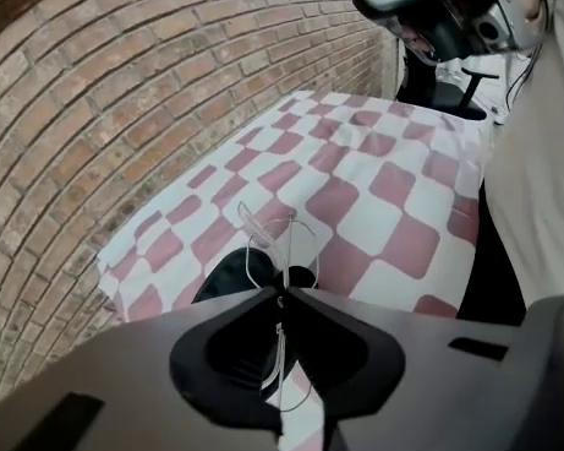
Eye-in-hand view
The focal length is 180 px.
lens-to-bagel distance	not in view
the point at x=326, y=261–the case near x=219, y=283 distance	14.2 centimeters
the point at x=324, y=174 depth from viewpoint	32.6 centimeters
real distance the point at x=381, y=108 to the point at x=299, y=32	43.8 centimeters
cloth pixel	x=377, y=199
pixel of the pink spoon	not found
